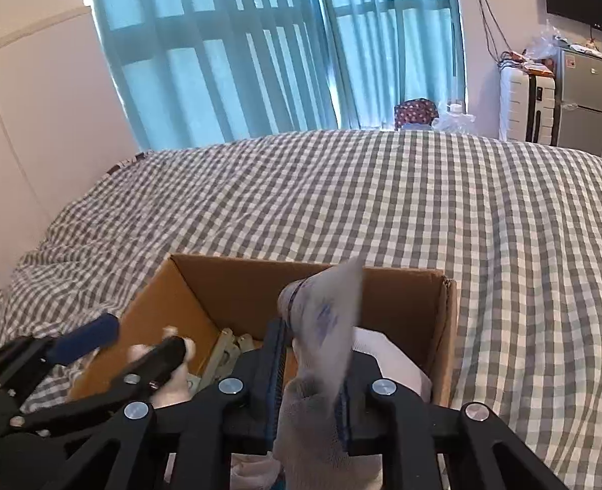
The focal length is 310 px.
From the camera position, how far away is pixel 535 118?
1.151 m

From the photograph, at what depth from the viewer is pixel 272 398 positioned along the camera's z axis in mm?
71

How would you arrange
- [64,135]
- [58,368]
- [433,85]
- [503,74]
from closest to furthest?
[58,368] → [64,135] → [503,74] → [433,85]

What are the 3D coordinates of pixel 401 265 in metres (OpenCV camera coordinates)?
(0.102, 0.020, 0.301)

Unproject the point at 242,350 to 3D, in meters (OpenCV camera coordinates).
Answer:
(-0.053, 0.095, 0.266)

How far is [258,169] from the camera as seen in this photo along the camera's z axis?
1.639 feet

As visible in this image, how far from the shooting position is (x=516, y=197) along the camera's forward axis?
0.300 m

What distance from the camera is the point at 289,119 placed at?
1.538 meters

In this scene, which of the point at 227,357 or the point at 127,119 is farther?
the point at 127,119

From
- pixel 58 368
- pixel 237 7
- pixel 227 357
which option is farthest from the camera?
pixel 237 7

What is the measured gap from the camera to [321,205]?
1.294 ft

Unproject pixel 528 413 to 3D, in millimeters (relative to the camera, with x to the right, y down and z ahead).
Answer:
(159, 117, 148)

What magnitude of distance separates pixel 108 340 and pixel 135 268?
24.1 centimetres

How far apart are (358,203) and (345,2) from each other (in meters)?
1.979

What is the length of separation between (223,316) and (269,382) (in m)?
0.205

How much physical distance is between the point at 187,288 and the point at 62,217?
495 mm

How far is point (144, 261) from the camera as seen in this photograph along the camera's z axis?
1.276ft

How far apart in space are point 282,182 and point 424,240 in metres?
0.233

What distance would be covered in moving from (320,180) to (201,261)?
243 mm

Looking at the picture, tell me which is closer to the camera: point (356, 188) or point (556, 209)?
point (556, 209)

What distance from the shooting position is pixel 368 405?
70 millimetres

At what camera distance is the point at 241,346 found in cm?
27.0

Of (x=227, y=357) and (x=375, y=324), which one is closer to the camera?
(x=375, y=324)
